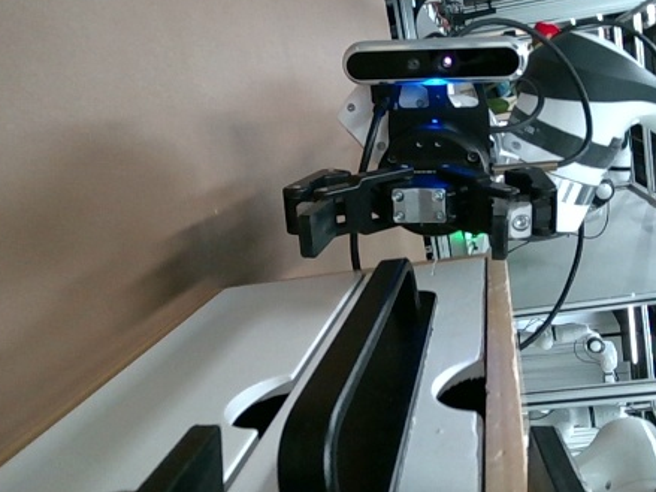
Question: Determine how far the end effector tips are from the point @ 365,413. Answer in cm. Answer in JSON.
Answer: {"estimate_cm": 2.7}

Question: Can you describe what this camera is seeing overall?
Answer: The view appears to be turned on its side and shows a white robot arm with a black gripper and a silver-and-black camera unit. Near it are white panels with rounded cutouts, a large black loop-shaped piece and a wooden edge. A plain tan surface fills the left side, and more white robotic equipment is visible in the background.

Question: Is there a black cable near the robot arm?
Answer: Yes, black cables run around the robot arm and its gripper.

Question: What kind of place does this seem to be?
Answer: It looks like an indoor robotics lab or workshop, with robot arms and metal framing around.

